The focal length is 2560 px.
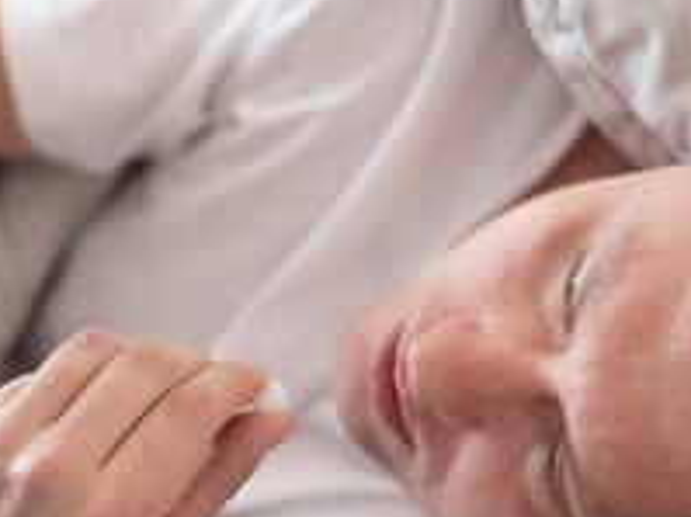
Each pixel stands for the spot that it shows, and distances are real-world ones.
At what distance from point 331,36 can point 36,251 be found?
0.22 m

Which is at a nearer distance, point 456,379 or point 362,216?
point 456,379

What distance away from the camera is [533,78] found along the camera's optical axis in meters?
1.30

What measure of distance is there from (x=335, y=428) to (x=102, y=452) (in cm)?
36

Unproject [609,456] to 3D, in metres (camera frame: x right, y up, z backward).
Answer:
(0.10, -0.08, -1.00)

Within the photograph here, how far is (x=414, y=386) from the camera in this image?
105 cm

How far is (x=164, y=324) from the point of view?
53.3 inches

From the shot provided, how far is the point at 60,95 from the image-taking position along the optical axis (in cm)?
131

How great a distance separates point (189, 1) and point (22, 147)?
0.40 ft

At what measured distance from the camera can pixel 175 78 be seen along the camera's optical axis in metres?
1.32

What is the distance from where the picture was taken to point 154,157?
1.40m

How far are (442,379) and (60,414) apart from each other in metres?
0.17

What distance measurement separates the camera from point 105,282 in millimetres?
1385

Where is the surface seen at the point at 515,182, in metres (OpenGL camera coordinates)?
(0.08, 0.04, -1.28)

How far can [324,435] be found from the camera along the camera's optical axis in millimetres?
1289

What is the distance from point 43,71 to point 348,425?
28 centimetres

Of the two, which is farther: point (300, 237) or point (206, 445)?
point (300, 237)

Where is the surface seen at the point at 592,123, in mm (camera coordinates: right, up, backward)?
(122, 68, -1291)

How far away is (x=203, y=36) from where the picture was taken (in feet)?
4.34

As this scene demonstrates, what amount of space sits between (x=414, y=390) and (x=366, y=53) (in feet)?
0.99

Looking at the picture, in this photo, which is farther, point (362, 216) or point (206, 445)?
point (362, 216)
